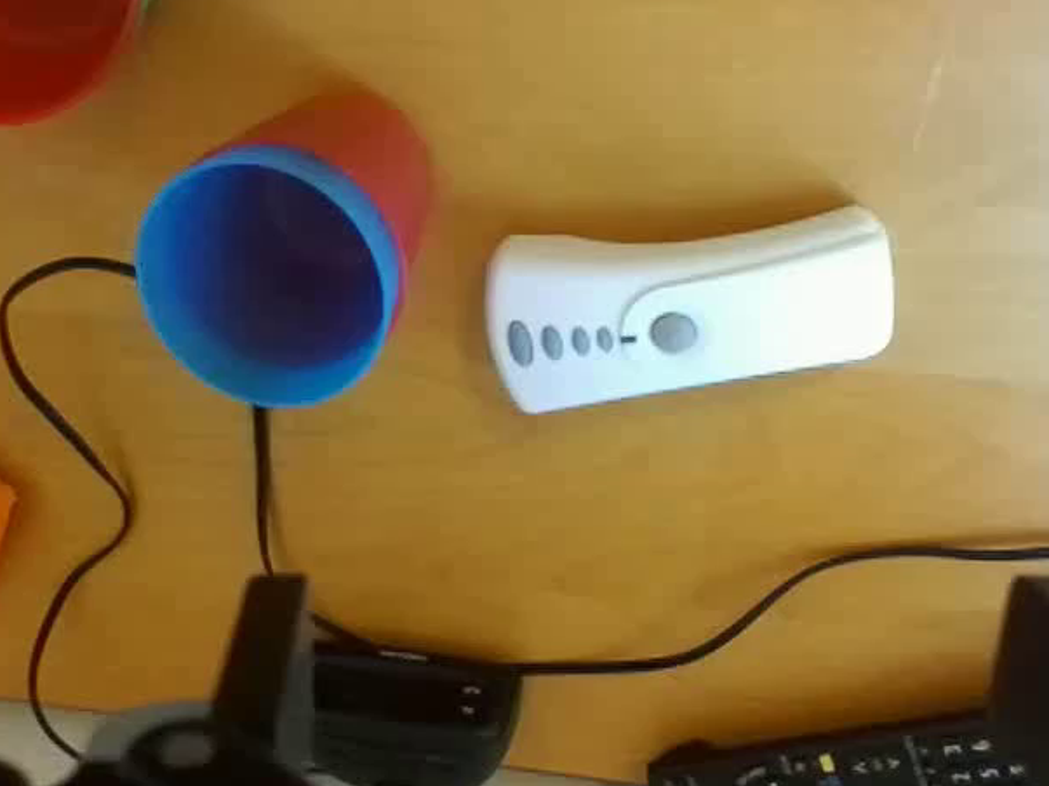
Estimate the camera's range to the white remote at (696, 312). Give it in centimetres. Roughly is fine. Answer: 41 centimetres
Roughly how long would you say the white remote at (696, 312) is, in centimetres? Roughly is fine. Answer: 13 centimetres
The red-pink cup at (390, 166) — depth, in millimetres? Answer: 390 millimetres
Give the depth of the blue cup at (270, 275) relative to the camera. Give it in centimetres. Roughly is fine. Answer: 43 centimetres
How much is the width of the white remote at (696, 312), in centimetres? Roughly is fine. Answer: 5 centimetres
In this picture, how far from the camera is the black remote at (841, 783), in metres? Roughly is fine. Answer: 0.51 metres
